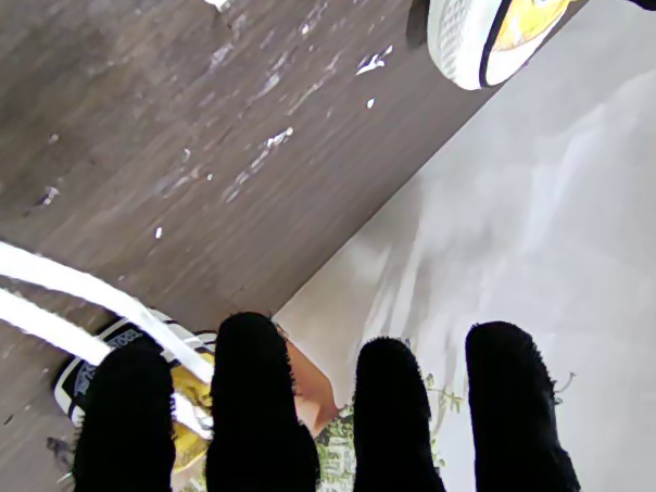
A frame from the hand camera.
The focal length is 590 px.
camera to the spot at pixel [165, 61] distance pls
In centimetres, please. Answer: Roughly 16.2 cm.
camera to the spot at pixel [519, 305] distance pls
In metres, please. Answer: Roughly 0.571 m.
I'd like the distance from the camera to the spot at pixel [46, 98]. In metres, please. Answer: Roughly 0.137 m.
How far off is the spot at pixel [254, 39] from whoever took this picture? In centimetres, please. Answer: Roughly 18.8 cm.
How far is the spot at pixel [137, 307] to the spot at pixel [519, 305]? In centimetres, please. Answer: Roughly 42.4 cm.
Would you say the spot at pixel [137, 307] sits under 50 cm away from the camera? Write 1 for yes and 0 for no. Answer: 1
